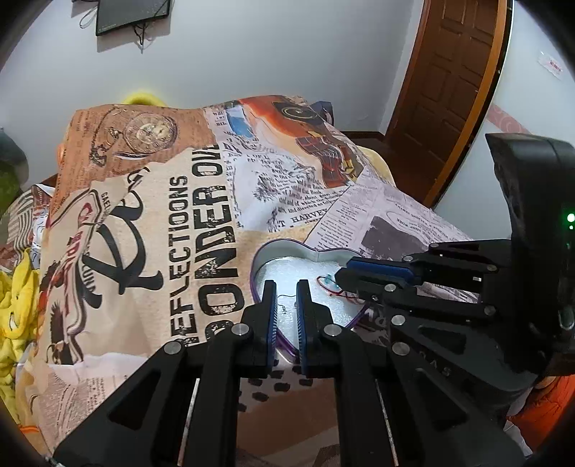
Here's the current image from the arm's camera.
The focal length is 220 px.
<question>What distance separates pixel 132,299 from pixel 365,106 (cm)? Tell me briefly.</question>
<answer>Looks like 208.2 centimetres.</answer>
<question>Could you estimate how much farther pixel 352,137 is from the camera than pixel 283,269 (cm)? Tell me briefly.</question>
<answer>About 168.6 centimetres further away.</answer>
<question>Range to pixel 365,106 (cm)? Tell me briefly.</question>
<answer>165.8 centimetres, roughly.</answer>
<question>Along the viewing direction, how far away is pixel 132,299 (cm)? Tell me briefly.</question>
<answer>Estimated at 14.7 centimetres.</answer>
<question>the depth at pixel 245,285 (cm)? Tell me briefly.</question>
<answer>Estimated at 19.0 centimetres.</answer>
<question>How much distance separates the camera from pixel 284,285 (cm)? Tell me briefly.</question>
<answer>17.3 centimetres.</answer>
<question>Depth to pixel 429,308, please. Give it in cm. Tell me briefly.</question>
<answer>I'd estimate 8.5 centimetres.</answer>
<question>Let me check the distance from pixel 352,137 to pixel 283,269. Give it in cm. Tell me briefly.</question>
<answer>About 201.0 centimetres, straight-line.</answer>
